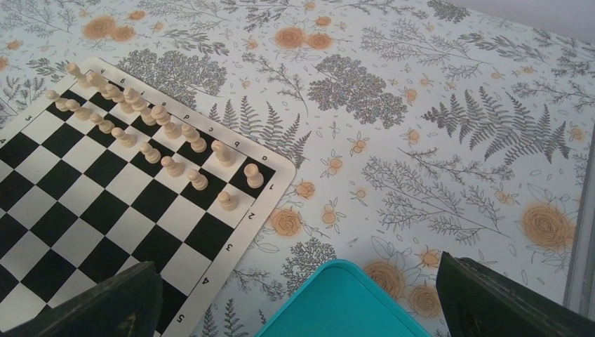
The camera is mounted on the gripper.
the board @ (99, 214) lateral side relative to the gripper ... left
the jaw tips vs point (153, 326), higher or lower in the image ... higher
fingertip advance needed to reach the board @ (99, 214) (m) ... 0.187
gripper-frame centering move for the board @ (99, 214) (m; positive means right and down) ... (-0.216, 0.104)
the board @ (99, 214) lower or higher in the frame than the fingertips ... higher
